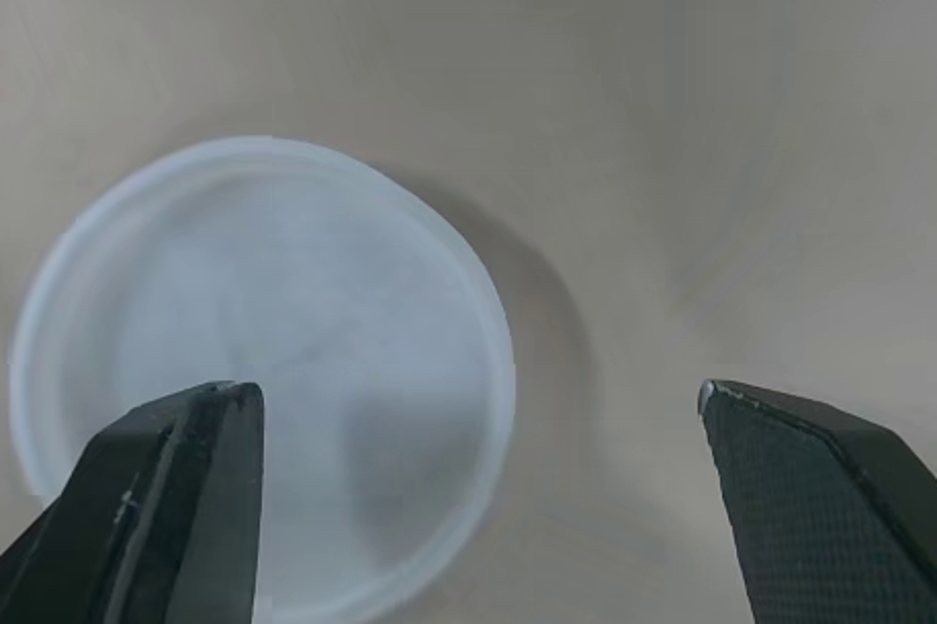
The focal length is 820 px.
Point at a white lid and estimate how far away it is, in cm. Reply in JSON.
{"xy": [269, 260], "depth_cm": 11.4}
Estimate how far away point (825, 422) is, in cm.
8.0
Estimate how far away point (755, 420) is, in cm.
9.2
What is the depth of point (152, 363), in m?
0.116
